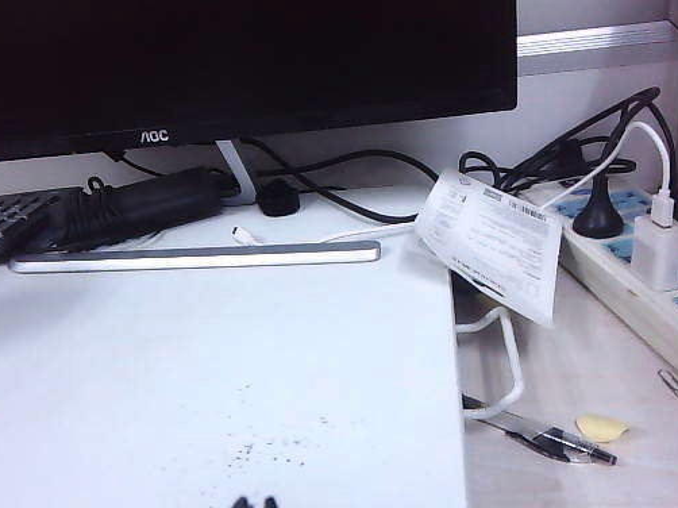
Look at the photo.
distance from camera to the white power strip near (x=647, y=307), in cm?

Around 39.8 cm.

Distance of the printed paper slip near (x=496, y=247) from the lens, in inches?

Approximately 17.0 in.

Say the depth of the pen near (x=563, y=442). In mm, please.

Roughly 338 mm from the viewpoint.

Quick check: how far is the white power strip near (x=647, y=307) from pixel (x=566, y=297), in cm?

roughly 7.7 cm

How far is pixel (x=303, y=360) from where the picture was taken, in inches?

Roughly 13.3 in.

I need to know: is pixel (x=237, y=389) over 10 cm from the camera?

Yep.

